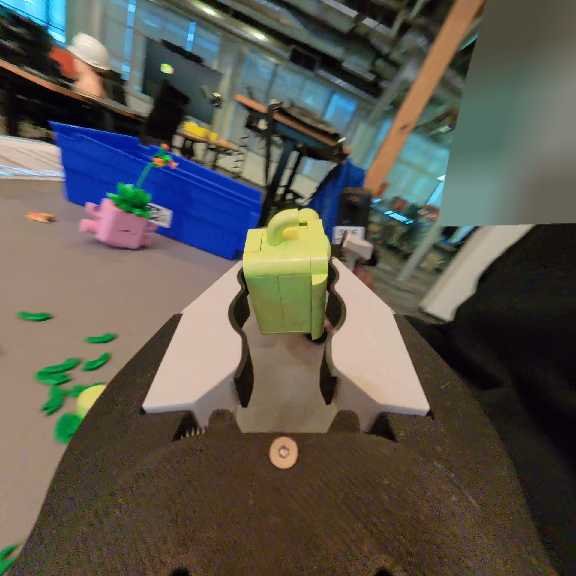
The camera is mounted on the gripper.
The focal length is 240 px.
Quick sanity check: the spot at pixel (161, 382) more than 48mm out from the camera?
Yes
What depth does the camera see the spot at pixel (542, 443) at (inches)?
6.5in
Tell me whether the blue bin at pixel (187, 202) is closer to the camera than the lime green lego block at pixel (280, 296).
No
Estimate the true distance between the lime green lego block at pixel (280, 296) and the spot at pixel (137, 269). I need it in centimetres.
24.9cm
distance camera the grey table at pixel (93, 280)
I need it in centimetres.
25.1cm
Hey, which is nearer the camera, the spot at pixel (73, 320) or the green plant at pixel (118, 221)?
The spot at pixel (73, 320)
